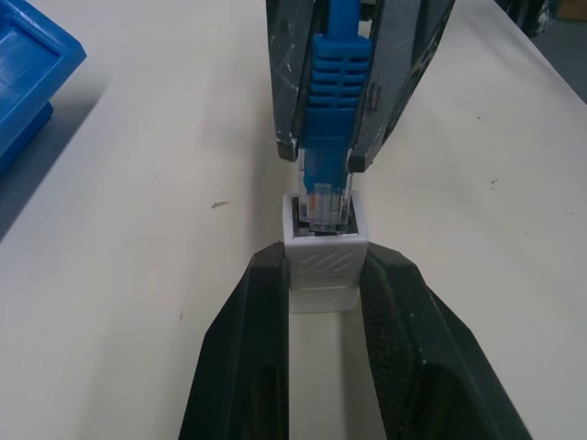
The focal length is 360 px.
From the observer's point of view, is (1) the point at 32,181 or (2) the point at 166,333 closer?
(2) the point at 166,333

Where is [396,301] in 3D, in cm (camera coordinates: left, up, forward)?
(-1.9, -1.5, 6.8)

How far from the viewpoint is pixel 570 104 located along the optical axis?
0.181 m

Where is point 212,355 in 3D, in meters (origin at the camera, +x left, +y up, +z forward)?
(0.014, -0.024, 0.063)

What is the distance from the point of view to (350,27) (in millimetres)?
67

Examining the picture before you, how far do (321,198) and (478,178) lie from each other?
93 mm

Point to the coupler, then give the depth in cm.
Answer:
(326, 260), 8.9 cm

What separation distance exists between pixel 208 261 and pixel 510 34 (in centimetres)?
24.0

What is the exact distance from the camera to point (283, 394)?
0.202 feet

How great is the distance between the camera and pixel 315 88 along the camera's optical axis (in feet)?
0.233

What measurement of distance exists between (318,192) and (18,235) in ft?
0.429

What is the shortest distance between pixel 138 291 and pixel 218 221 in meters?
0.038

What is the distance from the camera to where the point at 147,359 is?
107 millimetres

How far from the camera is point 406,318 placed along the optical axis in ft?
0.212

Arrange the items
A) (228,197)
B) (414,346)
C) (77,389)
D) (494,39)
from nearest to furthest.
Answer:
1. (414,346)
2. (77,389)
3. (228,197)
4. (494,39)

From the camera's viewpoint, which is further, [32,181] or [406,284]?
[32,181]

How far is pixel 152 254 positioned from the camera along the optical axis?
13.1 centimetres

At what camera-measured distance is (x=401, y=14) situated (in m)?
0.067
